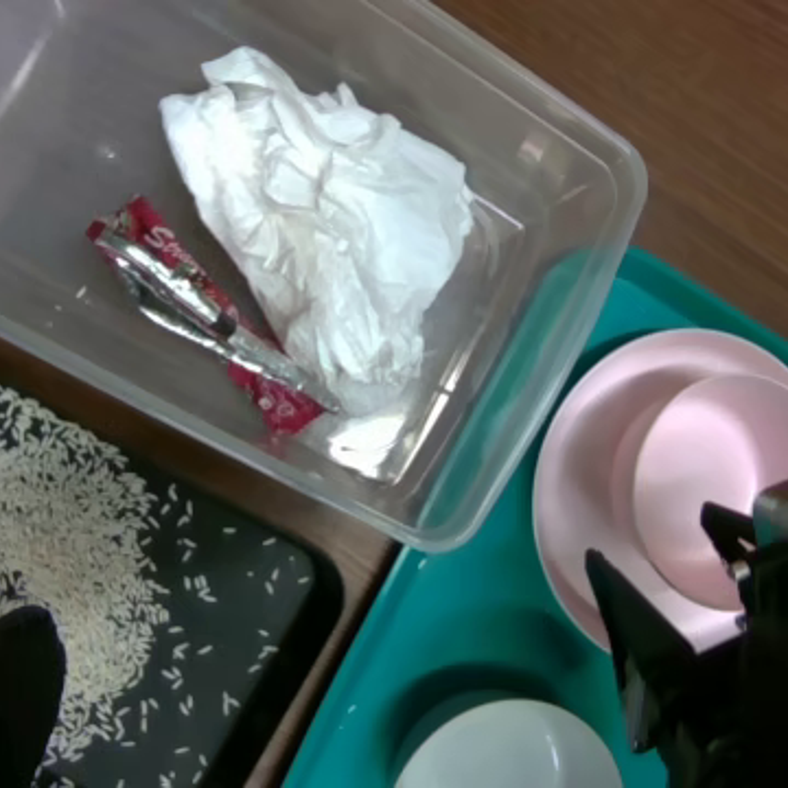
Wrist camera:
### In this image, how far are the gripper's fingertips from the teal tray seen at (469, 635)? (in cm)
29.9cm.

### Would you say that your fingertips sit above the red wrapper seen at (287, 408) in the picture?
No.

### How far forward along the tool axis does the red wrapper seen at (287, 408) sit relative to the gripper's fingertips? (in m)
0.232m.

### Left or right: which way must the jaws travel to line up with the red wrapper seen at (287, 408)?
Left.

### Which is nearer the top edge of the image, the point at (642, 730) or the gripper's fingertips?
The gripper's fingertips.

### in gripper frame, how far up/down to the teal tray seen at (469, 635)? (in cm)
Down by 20.8cm.

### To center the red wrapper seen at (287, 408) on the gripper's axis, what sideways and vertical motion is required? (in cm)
Left by 5.7cm, down by 8.3cm.

